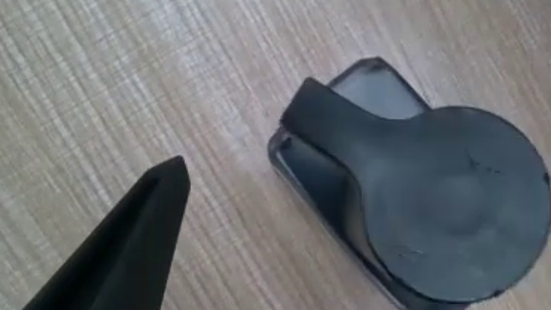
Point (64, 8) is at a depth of 211 millimetres.
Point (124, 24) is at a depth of 211 millimetres.
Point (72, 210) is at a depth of 206 millimetres.
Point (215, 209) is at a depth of 208 millimetres.
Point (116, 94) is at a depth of 209 millimetres.
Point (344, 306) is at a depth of 206 millimetres.
